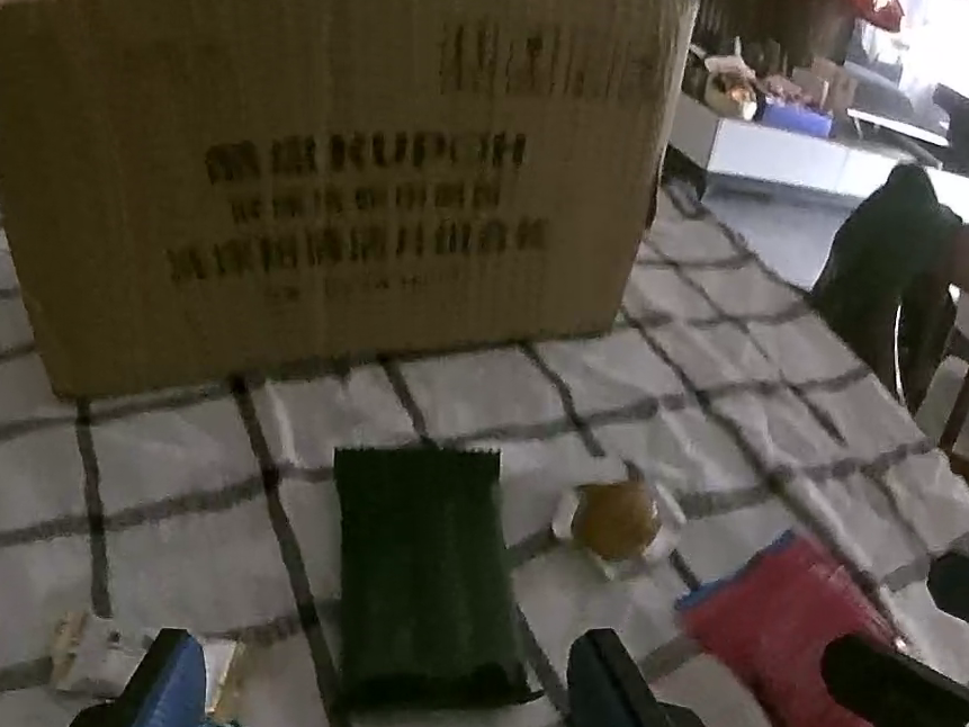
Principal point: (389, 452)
[request] Roughly where is the dark green snack packet relative to the camera, in mm? Use x right, y down, z forward for the axes and give x, y, z.
[reply] (11, 32, 184)
